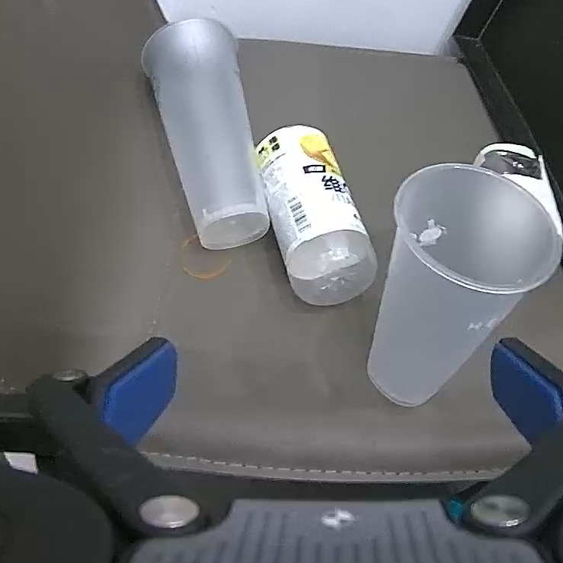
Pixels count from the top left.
- If the taller frosted cup at pixel (205, 145) and the labelled bottle at pixel (315, 213) swapped places, on which side of the taller frosted cup at pixel (205, 145) would the labelled bottle at pixel (315, 213) then be in the image, left or right?
= left
- A rope from the camera is just long enough to reach the taller frosted cup at pixel (205, 145). Would it reach the frosted plastic cup at pixel (456, 283) too?
= yes
- With a depth crop keeping only points farther than some threshold, which of the labelled bottle at pixel (315, 213) or the frosted plastic cup at pixel (456, 283) could be kept while the other is removed?
= the labelled bottle
- If the robot visits the frosted plastic cup at pixel (456, 283) first and then the taller frosted cup at pixel (205, 145), which way does it travel between them, left or right?
= left
- If the image's left-right axis were reversed, which side of the frosted plastic cup at pixel (456, 283) would the labelled bottle at pixel (315, 213) be on: right or left?
= right
